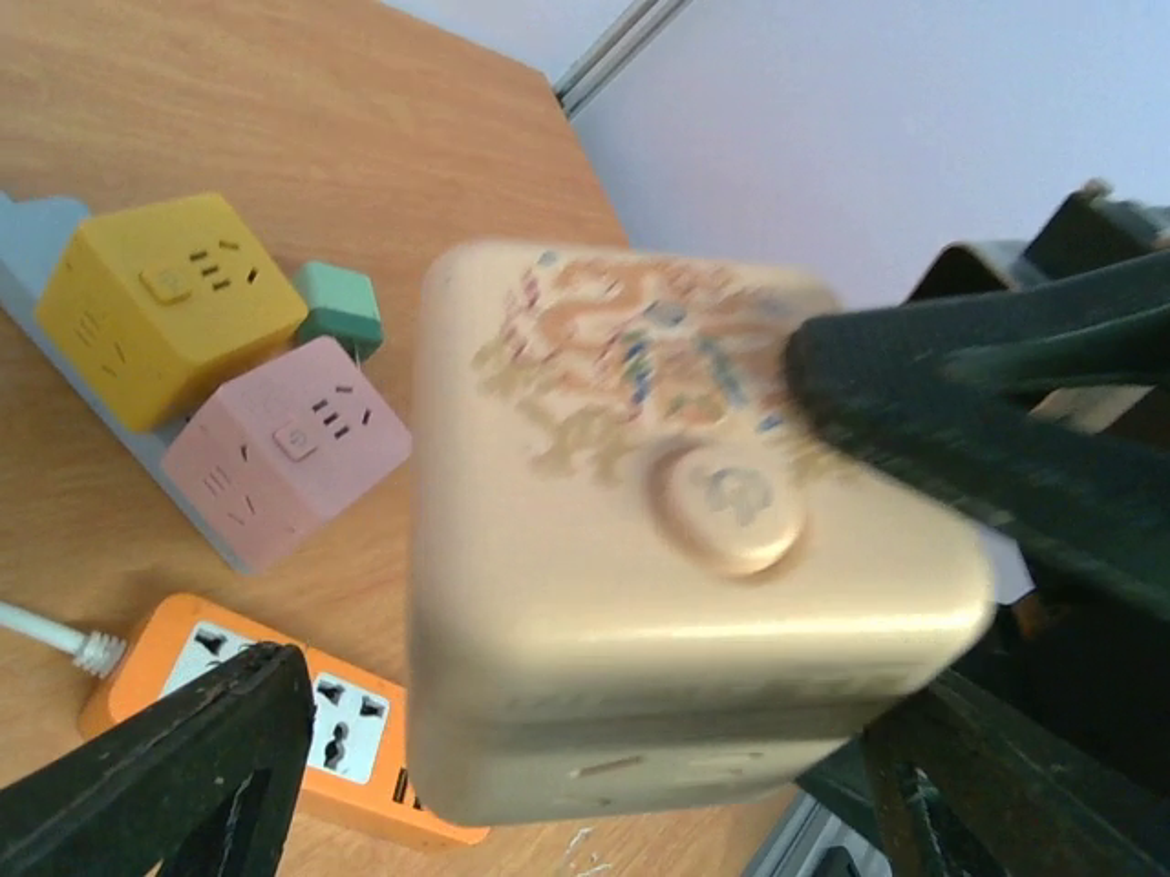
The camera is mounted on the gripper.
The real width of the pink socket cube is roughly 8.0cm.
Along the camera's viewing axis, the pink socket cube is 25.0cm out.
